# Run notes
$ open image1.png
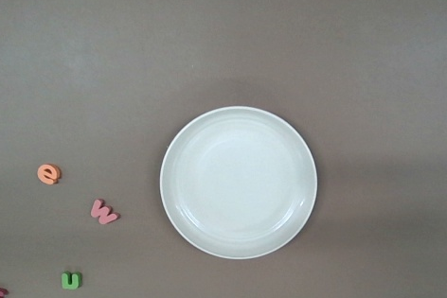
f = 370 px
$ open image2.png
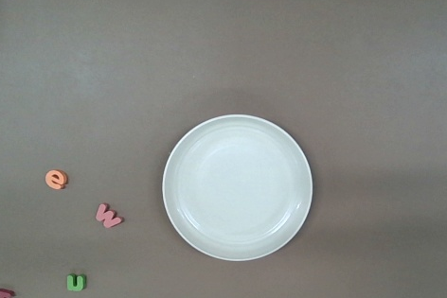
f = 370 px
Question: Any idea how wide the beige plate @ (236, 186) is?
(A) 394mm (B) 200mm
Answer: B

